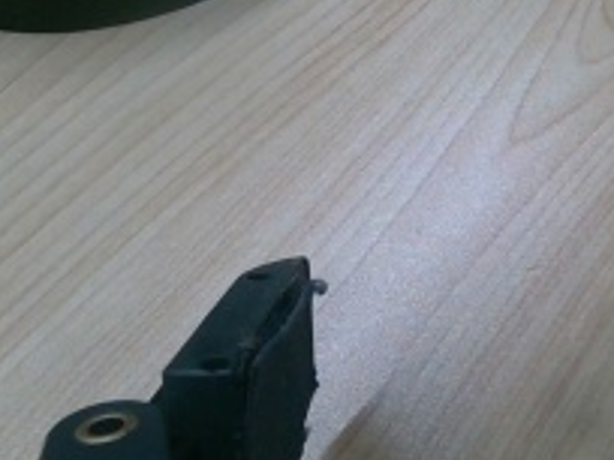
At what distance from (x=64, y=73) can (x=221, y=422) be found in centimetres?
14.2

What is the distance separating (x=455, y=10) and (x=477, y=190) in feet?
0.200

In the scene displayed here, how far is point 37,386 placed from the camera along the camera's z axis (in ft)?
0.436

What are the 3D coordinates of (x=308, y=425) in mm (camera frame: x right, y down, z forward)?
(0, 35, 116)

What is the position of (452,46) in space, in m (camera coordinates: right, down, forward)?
(0.037, -0.047, 0.165)

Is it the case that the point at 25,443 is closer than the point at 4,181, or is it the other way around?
the point at 25,443

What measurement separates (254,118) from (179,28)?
4.3 centimetres

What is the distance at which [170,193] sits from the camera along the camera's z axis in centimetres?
15.5

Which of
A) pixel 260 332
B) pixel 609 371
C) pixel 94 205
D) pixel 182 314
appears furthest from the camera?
pixel 94 205

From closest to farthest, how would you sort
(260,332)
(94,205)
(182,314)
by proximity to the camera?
(260,332) < (182,314) < (94,205)

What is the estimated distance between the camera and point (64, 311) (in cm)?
14.2

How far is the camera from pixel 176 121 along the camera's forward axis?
168 millimetres

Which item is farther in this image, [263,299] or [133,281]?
[133,281]

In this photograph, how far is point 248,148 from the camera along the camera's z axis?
0.520 feet

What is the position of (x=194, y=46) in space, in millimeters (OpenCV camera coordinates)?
(-29, -48, 183)

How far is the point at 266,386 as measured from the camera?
7.6 centimetres

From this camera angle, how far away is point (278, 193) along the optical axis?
14.9 cm

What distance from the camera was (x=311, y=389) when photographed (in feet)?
0.381

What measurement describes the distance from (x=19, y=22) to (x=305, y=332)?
148 mm

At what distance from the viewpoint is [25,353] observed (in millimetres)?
138

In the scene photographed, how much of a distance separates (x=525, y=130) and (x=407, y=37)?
0.143 ft

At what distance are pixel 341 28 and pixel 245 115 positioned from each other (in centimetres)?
3.7

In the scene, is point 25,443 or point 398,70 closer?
point 25,443
